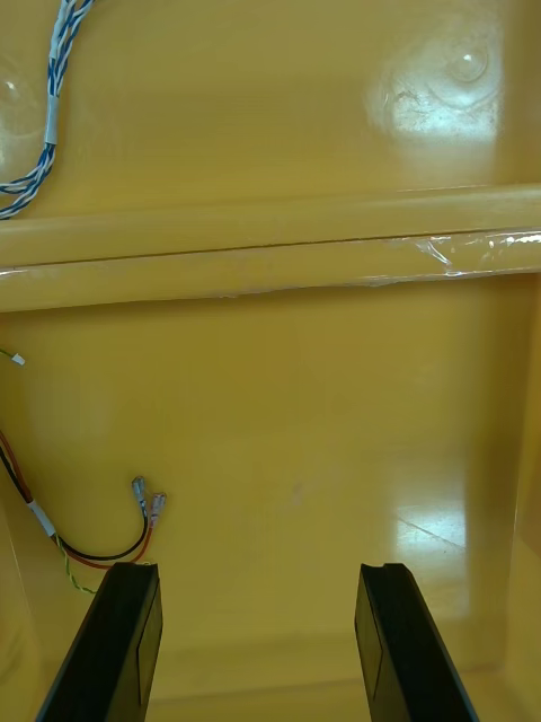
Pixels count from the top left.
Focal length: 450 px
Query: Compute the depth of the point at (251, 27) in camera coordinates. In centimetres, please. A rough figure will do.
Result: about 19 centimetres
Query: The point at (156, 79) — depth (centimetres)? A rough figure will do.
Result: about 20 centimetres
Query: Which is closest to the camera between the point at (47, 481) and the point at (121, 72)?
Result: the point at (121, 72)
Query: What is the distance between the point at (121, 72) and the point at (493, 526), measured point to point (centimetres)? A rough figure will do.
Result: about 32 centimetres
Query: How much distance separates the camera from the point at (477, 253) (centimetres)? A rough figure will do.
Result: about 17 centimetres
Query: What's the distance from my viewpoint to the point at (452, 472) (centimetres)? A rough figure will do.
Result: about 26 centimetres
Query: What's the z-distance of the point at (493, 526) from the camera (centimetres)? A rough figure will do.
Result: about 27 centimetres
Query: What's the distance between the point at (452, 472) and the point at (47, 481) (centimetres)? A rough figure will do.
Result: about 23 centimetres
